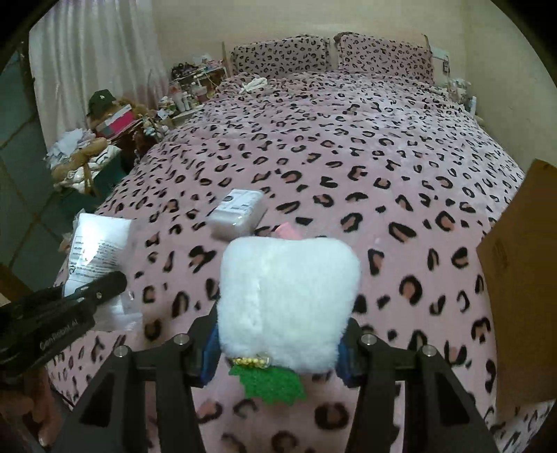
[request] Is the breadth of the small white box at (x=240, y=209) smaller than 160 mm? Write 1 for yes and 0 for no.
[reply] 1
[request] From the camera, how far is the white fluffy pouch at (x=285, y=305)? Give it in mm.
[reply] 83 mm
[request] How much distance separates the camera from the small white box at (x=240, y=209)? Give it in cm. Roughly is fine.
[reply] 29 cm
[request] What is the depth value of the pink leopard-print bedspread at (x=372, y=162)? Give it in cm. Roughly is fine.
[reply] 35 cm
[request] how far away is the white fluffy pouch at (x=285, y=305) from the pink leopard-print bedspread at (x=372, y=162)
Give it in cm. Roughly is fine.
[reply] 36 cm
